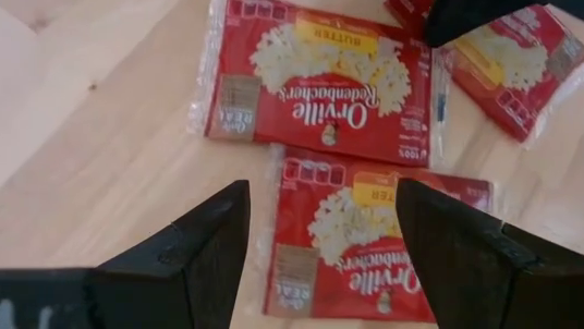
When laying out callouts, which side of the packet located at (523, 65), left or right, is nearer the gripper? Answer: Left.
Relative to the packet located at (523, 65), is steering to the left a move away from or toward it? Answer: Away from.
